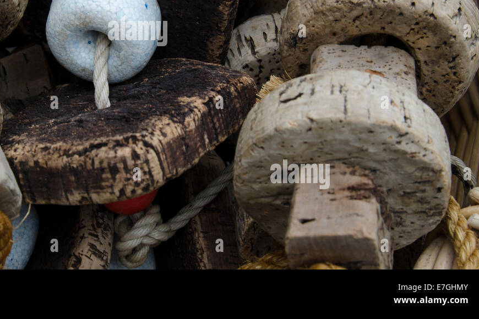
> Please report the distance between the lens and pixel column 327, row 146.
19in
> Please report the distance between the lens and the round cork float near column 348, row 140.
19in
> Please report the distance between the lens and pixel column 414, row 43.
22in
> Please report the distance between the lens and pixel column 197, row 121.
21in
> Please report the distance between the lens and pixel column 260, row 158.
20in
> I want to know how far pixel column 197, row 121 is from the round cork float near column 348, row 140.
3in
